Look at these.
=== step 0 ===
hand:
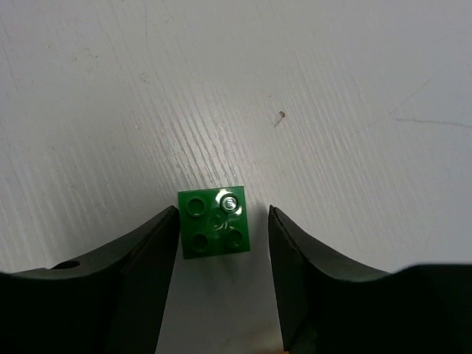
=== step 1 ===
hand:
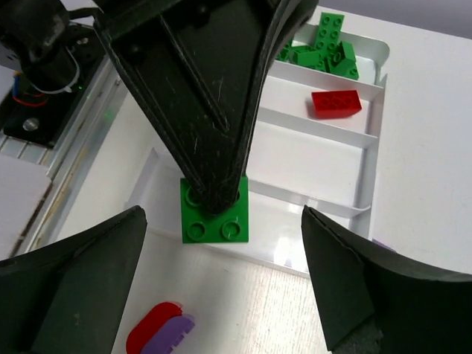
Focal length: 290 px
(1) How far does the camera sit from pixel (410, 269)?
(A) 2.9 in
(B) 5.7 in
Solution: (A) 2.9 in
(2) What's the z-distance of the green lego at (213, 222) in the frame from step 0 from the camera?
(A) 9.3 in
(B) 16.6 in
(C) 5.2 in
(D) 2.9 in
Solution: (C) 5.2 in
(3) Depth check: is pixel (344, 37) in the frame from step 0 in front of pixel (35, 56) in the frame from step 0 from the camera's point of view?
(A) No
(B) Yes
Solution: (A) No
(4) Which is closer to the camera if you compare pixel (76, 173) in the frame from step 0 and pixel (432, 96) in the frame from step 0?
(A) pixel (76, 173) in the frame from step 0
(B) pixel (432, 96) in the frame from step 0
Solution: (A) pixel (76, 173) in the frame from step 0
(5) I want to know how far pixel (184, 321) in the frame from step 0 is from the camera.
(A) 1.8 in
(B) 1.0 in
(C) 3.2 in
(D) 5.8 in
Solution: (D) 5.8 in
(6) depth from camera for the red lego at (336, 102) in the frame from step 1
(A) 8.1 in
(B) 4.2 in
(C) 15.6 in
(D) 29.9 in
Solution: (C) 15.6 in
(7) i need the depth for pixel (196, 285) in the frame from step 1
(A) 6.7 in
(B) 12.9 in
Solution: (B) 12.9 in
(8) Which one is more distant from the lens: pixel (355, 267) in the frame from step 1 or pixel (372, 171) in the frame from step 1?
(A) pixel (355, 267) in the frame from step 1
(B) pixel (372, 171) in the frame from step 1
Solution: (B) pixel (372, 171) in the frame from step 1
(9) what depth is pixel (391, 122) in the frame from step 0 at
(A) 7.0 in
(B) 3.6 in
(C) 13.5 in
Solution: (A) 7.0 in
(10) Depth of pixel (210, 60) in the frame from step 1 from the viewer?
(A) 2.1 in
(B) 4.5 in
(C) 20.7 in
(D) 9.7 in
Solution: (B) 4.5 in
